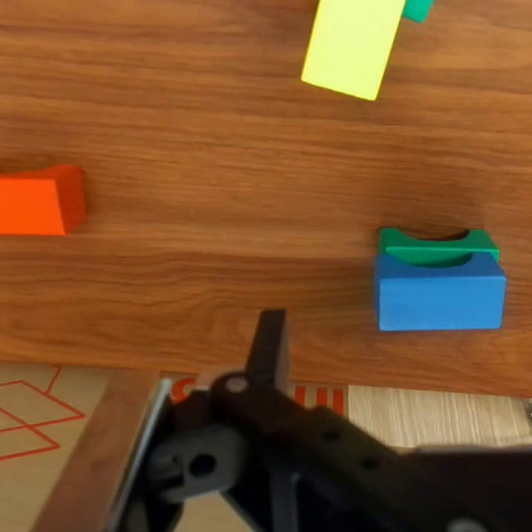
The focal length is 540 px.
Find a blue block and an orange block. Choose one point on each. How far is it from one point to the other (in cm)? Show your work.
Blue block: at (440, 301), depth ~ 27.6 cm
Orange block: at (5, 205), depth ~ 27.4 cm
Offset across the image ~ 22.6 cm
Depth offset = 27.6 - 27.4 = 0.2 cm
Distance = sqrt(offset across the image**2 + depth offset**2) = sqrt(22.6**2 + 0.2**2) = 22.6 cm
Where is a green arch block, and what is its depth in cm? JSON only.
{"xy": [437, 244], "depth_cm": 30.0}
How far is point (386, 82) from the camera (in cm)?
28.4
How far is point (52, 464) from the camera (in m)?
0.315
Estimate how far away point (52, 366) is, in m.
0.366
